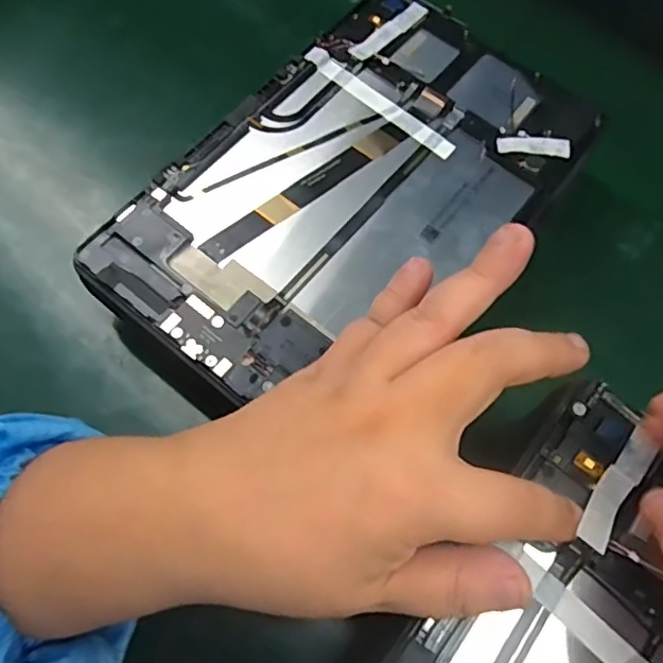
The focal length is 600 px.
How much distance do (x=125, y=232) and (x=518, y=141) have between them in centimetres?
19.7

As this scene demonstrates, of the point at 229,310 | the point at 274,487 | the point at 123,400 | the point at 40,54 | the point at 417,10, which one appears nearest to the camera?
the point at 274,487

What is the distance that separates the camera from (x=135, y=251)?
26.5 centimetres

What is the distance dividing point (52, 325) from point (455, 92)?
0.796 ft

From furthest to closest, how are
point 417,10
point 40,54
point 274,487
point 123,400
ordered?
point 40,54 → point 417,10 → point 123,400 → point 274,487

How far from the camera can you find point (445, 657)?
0.187 meters

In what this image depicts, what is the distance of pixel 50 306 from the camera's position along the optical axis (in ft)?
1.013

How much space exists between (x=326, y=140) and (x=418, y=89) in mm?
59

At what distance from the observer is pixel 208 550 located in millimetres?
179

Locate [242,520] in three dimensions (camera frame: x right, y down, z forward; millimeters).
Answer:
(-27, 56, 178)

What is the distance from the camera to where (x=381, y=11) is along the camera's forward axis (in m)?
0.332

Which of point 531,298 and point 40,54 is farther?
point 40,54

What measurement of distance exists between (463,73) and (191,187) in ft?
0.520

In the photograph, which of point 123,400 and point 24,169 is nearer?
point 123,400

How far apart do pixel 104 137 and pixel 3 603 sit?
25.9cm

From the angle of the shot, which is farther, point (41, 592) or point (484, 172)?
point (484, 172)

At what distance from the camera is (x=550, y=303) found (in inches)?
12.15

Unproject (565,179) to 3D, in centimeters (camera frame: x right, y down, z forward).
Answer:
(11.7, -7.6, 30.3)

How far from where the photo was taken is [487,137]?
305 mm

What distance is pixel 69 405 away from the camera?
29.0cm

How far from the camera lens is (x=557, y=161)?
0.301 metres

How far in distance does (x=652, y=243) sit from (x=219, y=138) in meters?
0.247

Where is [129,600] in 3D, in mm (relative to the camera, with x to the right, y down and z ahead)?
(-64, 86, 189)
